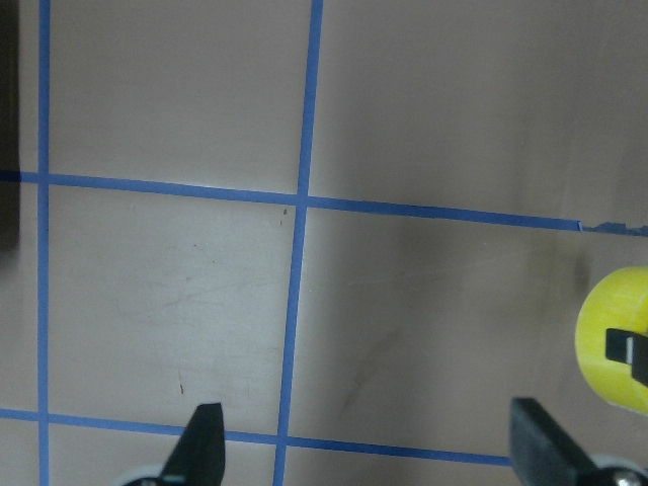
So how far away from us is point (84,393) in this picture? 0.462 m
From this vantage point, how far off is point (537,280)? 0.435 m
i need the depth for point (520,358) 0.446 m
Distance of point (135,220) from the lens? 0.435 m
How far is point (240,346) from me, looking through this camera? 0.451 m
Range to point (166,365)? 0.456 m
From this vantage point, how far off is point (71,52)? 0.413 m
